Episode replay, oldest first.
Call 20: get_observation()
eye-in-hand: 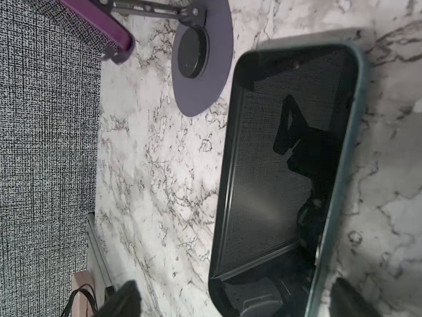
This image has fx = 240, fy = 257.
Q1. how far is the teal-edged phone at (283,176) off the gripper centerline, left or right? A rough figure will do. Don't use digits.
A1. Right by twenty-five millimetres

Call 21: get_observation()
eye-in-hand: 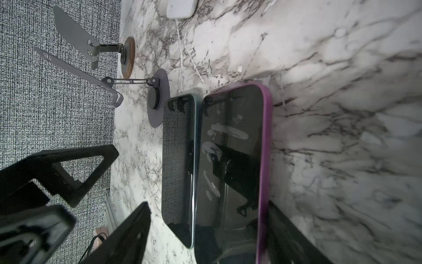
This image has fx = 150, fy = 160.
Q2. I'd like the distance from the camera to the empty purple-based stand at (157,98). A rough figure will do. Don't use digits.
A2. Two hundred twenty millimetres

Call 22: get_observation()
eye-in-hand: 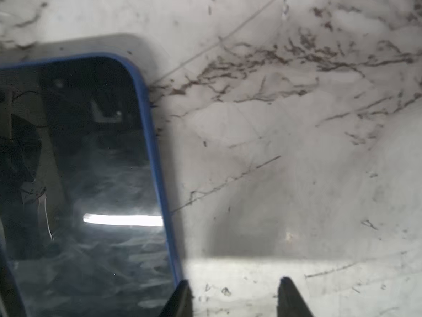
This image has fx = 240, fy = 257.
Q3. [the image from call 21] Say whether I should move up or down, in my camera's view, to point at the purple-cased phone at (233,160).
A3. Up

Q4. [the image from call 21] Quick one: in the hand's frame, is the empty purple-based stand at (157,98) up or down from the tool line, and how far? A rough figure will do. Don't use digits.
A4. Up by twenty-four millimetres

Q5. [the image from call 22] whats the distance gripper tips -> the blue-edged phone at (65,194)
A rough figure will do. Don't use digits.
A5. Seventy-five millimetres

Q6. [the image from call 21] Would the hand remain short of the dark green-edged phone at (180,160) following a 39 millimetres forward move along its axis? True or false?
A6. True

